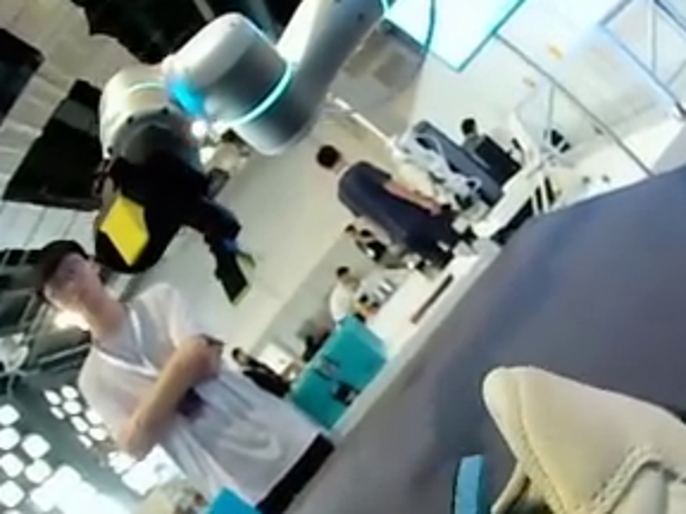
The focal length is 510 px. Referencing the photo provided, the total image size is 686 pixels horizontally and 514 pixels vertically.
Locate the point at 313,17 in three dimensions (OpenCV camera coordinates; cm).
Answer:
(-4.8, -29.4, 57.2)

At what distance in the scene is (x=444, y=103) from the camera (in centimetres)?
474.9

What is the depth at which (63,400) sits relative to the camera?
21.707ft

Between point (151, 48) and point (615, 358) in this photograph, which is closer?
point (615, 358)

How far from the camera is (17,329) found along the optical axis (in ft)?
20.322

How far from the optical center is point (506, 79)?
4.101 metres

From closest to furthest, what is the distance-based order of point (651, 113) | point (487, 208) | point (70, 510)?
point (651, 113), point (487, 208), point (70, 510)

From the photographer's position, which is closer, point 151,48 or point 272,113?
point 272,113

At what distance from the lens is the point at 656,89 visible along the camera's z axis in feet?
8.447

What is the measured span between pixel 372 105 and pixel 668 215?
17.594ft

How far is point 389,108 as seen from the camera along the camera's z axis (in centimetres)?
535.8

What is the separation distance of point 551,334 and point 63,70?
5428 millimetres

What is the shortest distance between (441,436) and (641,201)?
32.9 cm

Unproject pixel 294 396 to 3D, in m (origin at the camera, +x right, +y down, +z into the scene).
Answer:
(-0.156, 0.416, 1.489)

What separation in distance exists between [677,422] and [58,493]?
7792mm

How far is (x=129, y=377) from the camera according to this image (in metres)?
1.237

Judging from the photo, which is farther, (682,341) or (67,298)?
(67,298)

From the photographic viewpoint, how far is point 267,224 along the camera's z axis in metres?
6.263

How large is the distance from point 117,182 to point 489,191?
12.561ft

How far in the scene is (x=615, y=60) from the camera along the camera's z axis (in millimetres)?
2898

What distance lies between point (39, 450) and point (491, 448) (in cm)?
776.2

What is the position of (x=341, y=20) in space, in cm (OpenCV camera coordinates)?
(-1.4, -29.3, 57.6)

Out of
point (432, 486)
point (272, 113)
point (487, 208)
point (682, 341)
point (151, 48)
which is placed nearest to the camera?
point (682, 341)
